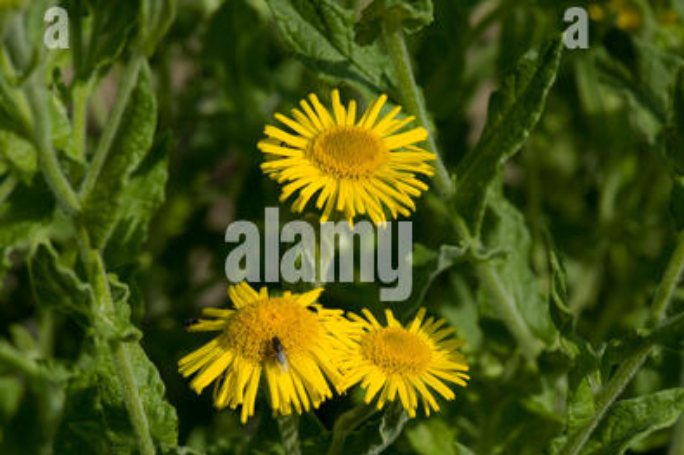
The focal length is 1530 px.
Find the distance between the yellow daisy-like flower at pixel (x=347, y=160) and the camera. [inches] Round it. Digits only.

10

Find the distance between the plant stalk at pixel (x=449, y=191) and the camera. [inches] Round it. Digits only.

11

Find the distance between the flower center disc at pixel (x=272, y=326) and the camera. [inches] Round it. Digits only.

9

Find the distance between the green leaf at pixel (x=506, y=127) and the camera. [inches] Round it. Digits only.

10

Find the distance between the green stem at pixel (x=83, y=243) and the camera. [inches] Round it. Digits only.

10

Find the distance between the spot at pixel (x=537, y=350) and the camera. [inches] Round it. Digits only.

12

